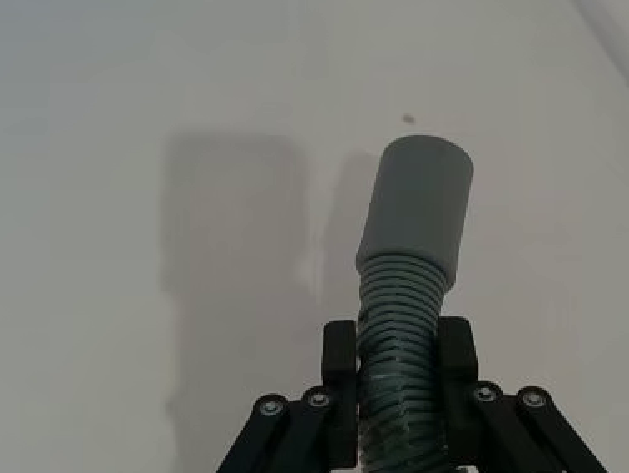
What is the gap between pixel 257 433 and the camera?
5.56 inches

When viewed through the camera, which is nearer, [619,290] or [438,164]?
[438,164]

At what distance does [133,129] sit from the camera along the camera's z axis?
0.719 ft

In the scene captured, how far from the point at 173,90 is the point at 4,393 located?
0.358 feet

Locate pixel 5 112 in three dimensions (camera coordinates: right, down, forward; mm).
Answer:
(-94, -38, 210)

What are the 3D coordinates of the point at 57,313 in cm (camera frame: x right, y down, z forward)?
(-7.4, 2.3, 19.5)

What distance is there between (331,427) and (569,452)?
0.05 m

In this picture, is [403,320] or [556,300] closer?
[403,320]

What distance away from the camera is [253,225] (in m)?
0.22

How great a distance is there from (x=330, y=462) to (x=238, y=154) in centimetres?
11.7

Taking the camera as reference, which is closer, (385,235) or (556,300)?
(385,235)

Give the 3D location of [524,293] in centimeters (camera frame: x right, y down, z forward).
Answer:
(8.2, 2.2, 24.7)

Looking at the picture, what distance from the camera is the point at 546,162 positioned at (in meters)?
0.27

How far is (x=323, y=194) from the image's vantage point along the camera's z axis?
237 mm

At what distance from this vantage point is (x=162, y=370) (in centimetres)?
19.6

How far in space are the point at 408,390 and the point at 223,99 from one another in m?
0.13

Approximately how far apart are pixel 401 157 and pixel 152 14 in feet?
0.37

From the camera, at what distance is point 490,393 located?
0.478ft

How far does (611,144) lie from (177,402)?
0.21 metres

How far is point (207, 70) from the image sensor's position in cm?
23.7

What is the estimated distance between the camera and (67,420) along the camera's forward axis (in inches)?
7.28
